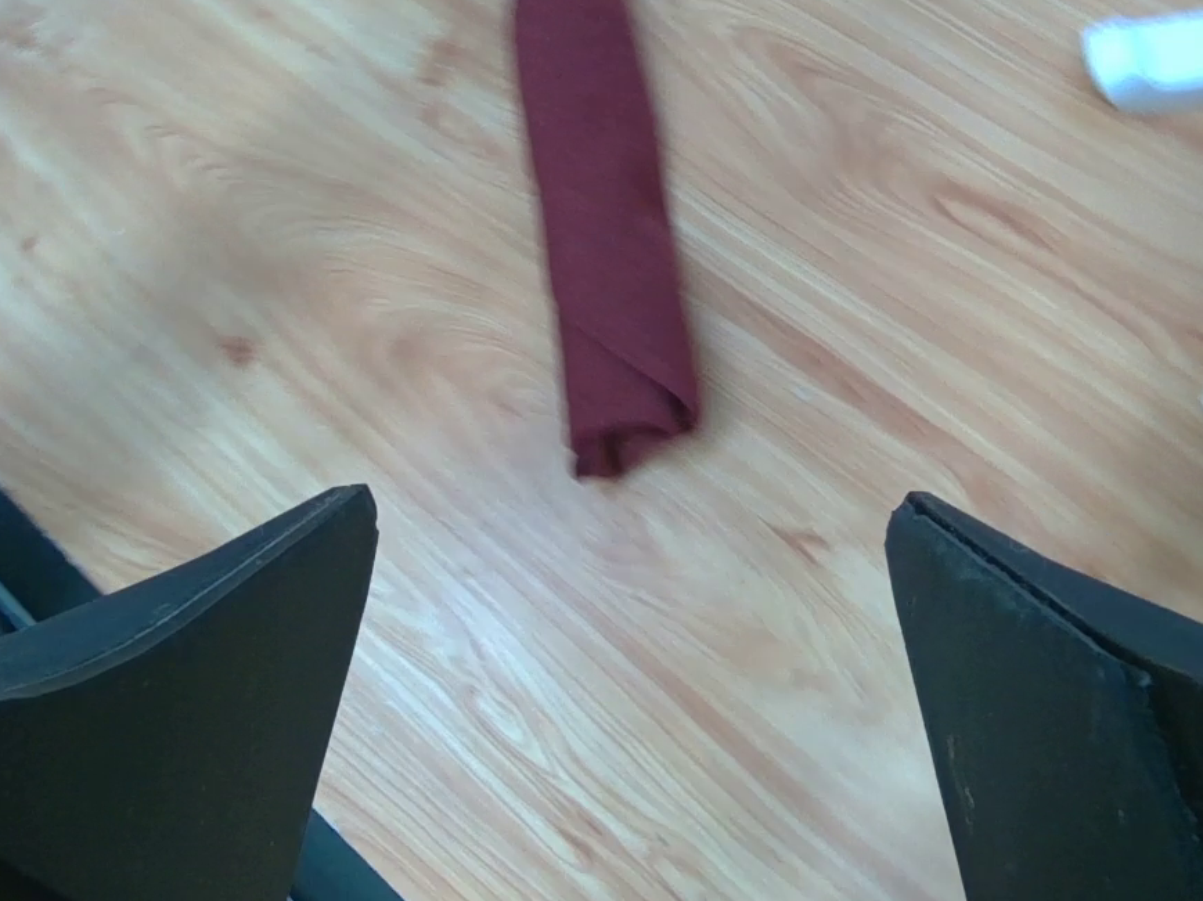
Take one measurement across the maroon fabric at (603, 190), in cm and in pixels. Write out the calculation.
True span ≈ 5.6 cm
Endpoints: (539, 199), (662, 182)
Span in pixels = sqrt((662 - 539)^2 + (199 - 182)^2) = 124 px
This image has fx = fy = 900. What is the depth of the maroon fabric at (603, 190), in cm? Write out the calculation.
Depth = focal length * true span / span in pixels = 900 * 5.6 / 124 = 40.6 cm
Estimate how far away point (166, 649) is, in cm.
8.5
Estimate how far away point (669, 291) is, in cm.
37.9
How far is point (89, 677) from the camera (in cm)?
7.4
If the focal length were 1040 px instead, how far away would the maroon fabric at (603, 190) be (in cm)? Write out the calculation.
Depth = focal length * true span / span in pixels = 1040 * 5.6 / 124 = 47.0 cm
